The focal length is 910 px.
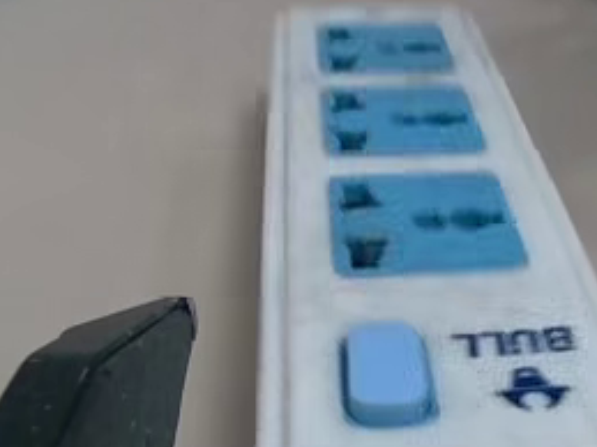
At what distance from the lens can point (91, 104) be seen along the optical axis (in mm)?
290

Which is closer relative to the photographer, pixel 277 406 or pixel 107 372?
pixel 107 372

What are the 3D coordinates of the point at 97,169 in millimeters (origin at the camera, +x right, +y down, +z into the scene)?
(-54, -15, 257)

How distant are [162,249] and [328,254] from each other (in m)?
0.076

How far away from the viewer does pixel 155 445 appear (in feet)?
0.303

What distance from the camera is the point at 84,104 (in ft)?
0.953

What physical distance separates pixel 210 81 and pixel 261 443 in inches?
7.51

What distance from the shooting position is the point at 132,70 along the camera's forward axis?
0.311 metres

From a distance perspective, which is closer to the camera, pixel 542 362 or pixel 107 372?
pixel 107 372

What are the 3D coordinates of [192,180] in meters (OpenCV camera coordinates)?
(-0.028, -0.011, 0.251)

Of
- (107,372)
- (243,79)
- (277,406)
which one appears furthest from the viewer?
(243,79)

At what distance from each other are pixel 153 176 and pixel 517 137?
0.347 ft

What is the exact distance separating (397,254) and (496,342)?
2.8cm

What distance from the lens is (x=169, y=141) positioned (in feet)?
0.884

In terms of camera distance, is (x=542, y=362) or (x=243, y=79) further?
(x=243, y=79)

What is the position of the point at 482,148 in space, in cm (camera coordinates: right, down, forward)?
(3.9, -1.6, 19.0)

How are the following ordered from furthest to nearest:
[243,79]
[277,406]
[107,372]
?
[243,79] → [277,406] → [107,372]

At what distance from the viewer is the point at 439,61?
224 millimetres

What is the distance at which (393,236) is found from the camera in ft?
0.537

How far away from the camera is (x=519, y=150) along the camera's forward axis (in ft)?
0.617

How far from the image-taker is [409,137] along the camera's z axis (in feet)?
0.636
